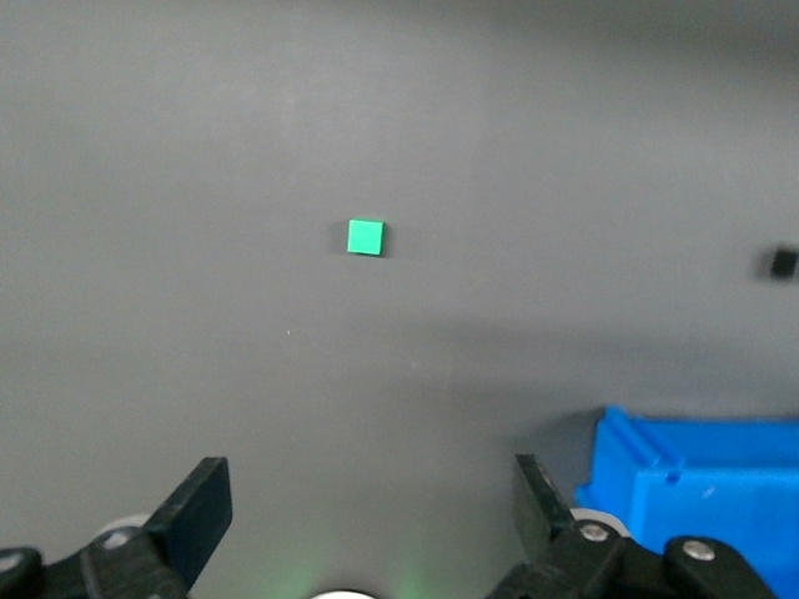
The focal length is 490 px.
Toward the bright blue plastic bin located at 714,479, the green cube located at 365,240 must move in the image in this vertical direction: down.
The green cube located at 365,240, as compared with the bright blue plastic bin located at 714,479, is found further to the left in the image.
